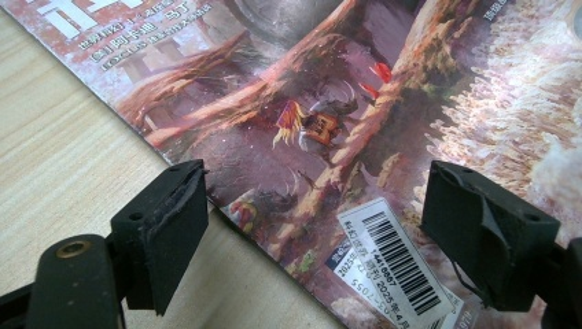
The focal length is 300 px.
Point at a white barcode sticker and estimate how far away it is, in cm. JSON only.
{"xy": [406, 285], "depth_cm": 9.5}
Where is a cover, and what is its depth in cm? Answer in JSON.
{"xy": [321, 92], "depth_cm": 12.9}
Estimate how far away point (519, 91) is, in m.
0.14
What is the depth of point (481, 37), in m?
0.15
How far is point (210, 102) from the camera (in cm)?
12.2
